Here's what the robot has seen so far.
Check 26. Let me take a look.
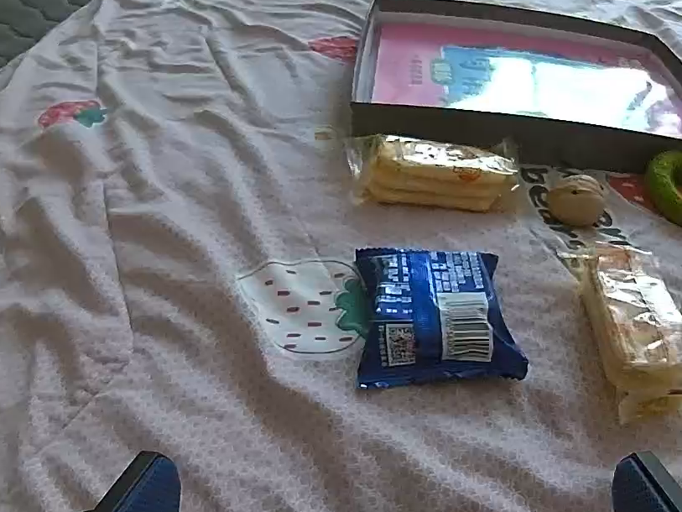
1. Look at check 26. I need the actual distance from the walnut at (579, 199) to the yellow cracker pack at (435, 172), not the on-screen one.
Around 0.087 metres.
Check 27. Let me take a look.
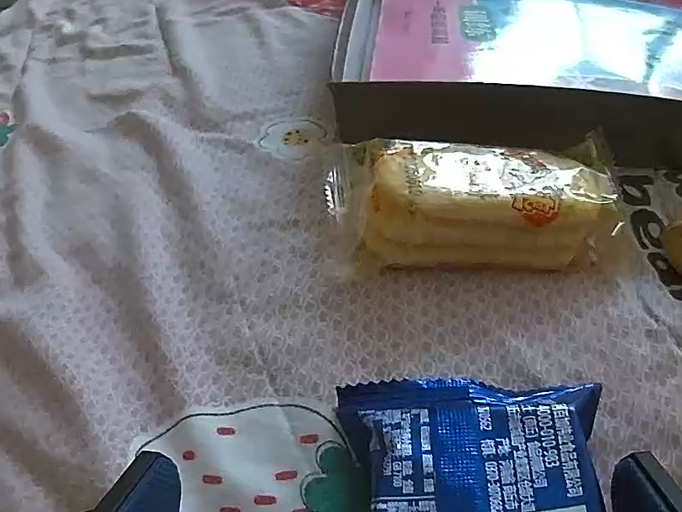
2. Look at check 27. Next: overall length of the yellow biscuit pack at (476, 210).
Around 0.097 metres.
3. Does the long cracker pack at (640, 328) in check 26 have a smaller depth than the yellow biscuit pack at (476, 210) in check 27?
Nope.
